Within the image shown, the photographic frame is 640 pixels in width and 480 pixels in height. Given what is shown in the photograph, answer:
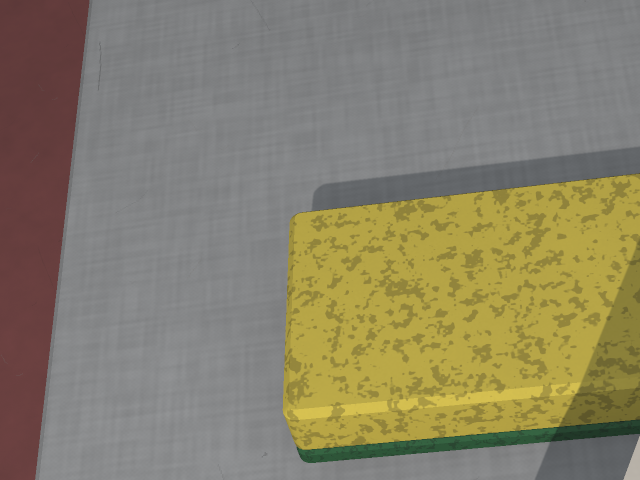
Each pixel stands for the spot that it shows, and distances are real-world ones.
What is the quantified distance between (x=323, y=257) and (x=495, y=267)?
0.049m

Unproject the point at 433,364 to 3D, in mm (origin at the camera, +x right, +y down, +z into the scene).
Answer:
(30, 33, 407)

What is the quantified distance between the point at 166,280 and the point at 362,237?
7.1 centimetres

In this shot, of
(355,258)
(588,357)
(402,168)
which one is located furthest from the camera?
(402,168)

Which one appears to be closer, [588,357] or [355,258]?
[588,357]

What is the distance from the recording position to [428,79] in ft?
1.673

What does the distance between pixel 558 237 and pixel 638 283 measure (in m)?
0.027

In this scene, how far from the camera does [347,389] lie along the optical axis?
1.335 feet

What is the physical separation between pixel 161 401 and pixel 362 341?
0.224 feet

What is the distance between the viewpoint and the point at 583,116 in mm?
486

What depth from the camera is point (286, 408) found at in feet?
1.338

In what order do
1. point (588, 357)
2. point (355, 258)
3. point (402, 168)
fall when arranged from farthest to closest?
1. point (402, 168)
2. point (355, 258)
3. point (588, 357)

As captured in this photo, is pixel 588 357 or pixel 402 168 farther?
pixel 402 168

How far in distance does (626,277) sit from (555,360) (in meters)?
0.032

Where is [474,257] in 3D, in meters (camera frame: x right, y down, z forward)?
(0.043, 0.005, 0.427)

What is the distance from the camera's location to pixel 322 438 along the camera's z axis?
0.413 metres

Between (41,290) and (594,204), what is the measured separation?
1146mm

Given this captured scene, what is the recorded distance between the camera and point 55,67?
1.728 metres

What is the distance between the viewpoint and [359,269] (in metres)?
0.432

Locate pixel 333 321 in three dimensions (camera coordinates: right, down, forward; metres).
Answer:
(0.004, 0.022, 0.422)

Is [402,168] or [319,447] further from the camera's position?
[402,168]

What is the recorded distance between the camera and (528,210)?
434 millimetres

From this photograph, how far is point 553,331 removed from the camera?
1.332 feet
